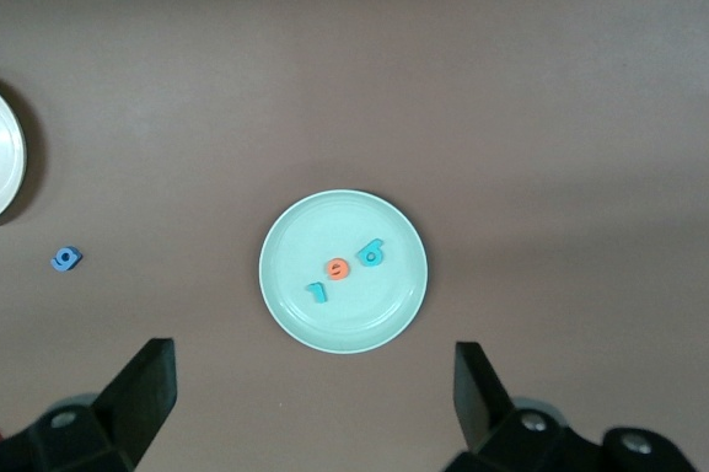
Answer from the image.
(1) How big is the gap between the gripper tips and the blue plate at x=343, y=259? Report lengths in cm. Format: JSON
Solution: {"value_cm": 41.5}
